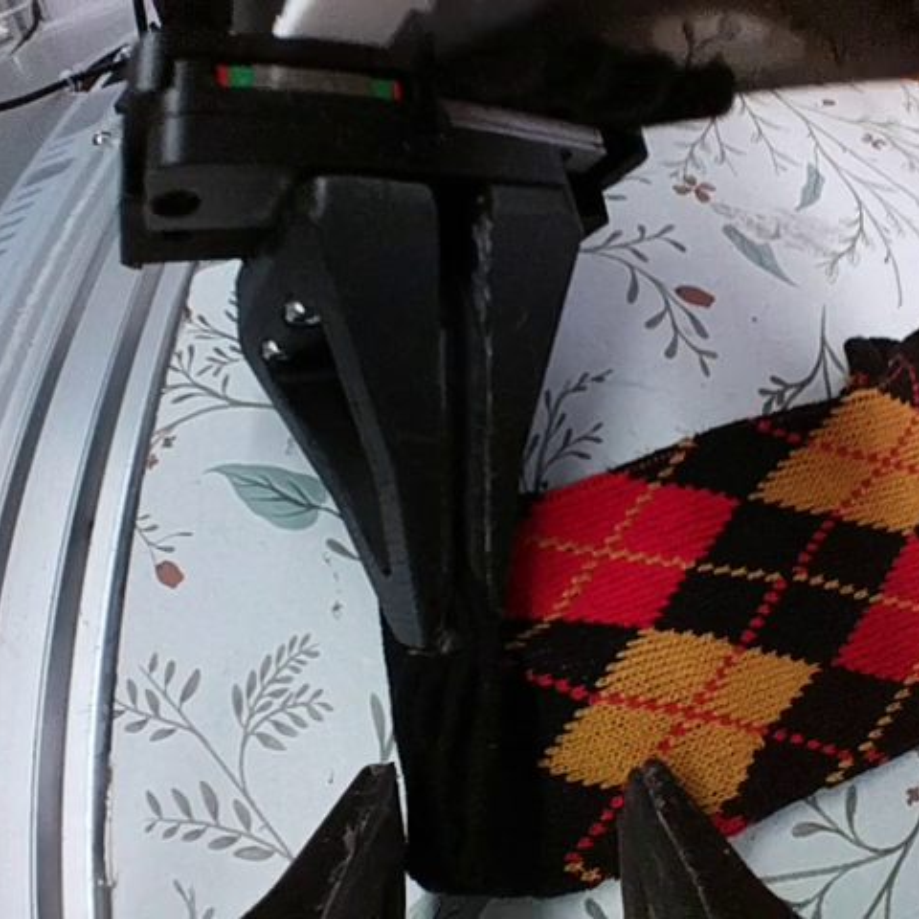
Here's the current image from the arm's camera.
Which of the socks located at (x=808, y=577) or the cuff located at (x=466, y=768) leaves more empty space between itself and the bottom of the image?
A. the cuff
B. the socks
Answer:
B. the socks
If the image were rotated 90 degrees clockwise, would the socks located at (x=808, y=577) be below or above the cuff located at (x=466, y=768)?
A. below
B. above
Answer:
A. below
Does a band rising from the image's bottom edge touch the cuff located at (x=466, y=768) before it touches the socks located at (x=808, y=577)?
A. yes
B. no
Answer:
A. yes
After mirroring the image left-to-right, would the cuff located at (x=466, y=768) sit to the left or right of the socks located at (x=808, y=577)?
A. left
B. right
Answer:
B. right
